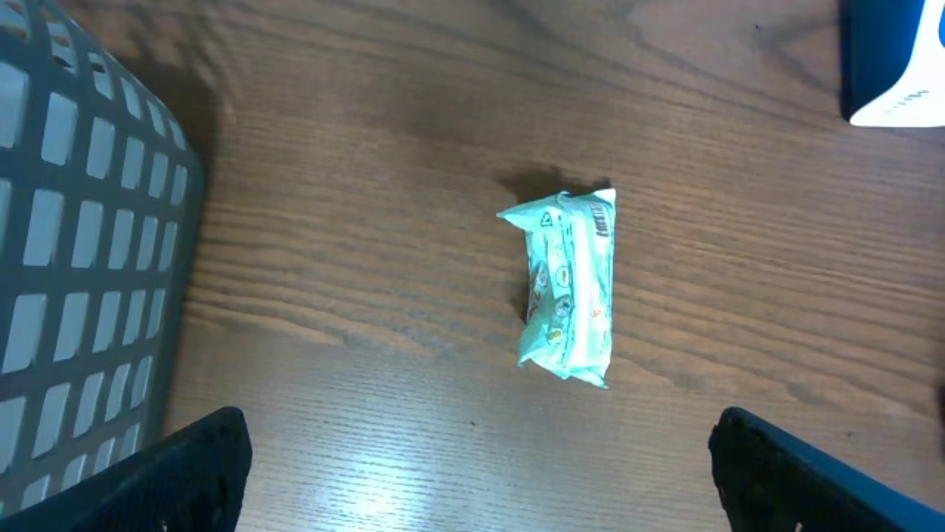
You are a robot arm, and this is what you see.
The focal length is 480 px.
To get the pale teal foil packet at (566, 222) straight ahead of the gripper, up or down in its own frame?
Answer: down
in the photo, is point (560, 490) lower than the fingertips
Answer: yes
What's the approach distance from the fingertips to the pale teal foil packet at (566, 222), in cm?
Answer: ~19.5 cm
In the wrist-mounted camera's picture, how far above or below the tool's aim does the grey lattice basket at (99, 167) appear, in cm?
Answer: up by 2.5 cm
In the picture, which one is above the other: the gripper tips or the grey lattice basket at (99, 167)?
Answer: the grey lattice basket at (99, 167)
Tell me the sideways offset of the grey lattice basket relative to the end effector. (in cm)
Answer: left by 14.9 cm
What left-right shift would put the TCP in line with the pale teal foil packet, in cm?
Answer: right by 5.3 cm
